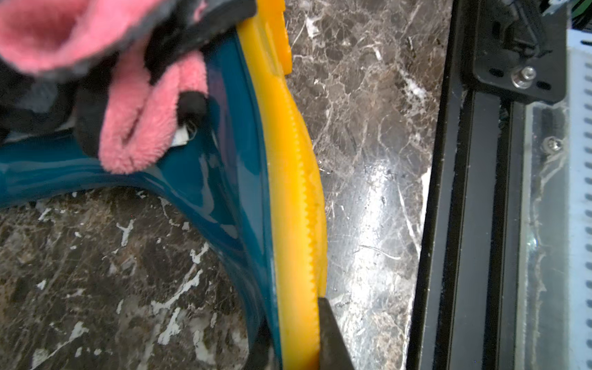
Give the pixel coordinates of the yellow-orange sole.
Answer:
(289,159)

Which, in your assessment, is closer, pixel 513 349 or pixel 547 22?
pixel 513 349

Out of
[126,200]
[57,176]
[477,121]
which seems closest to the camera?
[57,176]

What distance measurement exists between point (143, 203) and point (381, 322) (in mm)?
166

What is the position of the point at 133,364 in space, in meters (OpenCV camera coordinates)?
(-0.093, 0.096, 0.134)

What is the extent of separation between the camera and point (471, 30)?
0.177 m

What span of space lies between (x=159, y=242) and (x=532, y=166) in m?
0.255

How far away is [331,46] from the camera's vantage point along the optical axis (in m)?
0.177

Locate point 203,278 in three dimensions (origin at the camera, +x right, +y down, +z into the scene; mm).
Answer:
(-57, 54, 144)

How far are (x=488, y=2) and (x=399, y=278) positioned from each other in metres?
0.208

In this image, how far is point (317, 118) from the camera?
166 millimetres

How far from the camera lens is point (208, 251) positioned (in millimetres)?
146

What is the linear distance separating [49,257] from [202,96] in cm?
15.1

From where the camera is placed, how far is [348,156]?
162 mm

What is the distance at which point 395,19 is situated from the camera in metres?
0.184

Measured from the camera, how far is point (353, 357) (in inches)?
5.53

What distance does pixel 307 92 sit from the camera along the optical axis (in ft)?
0.554

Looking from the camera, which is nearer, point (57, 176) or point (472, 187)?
point (57, 176)
